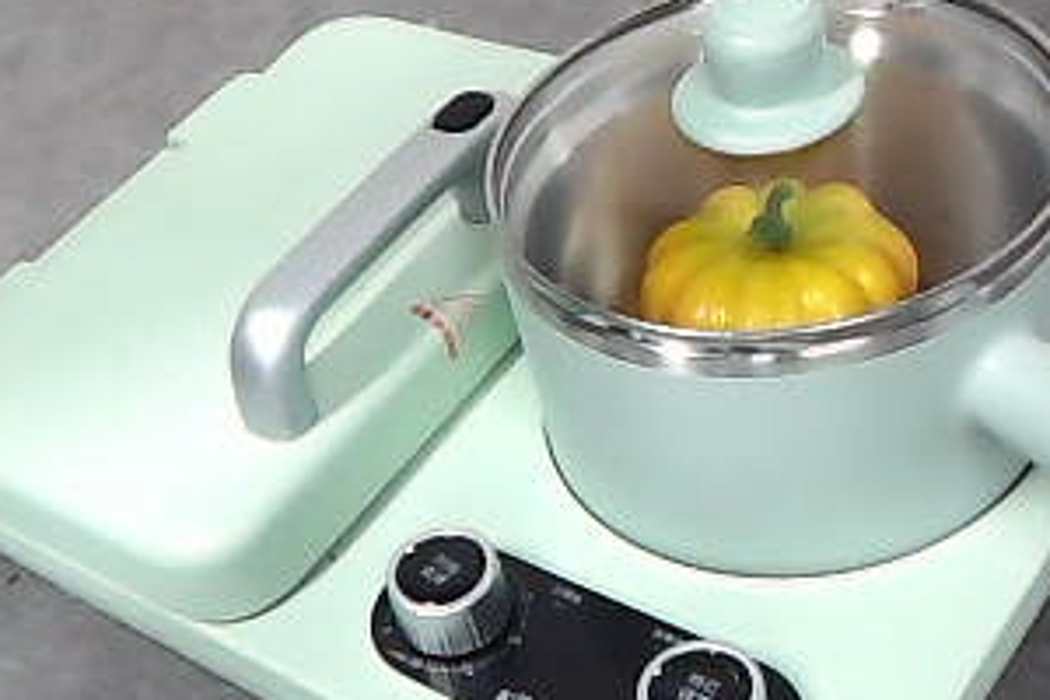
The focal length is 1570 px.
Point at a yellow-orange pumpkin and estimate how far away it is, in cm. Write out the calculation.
Position in the image: (775, 257)
Opposite edges: (645, 255), (918, 255)
Size in the image = 918 - 645 = 273 px
Physical size ≈ 7.8 cm
Depth = focal length * physical size / size in the image = 1570 * 7.8 / 273 = 44.9 cm
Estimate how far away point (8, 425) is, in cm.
51.1
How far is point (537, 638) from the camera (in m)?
0.445
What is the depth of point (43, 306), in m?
0.547
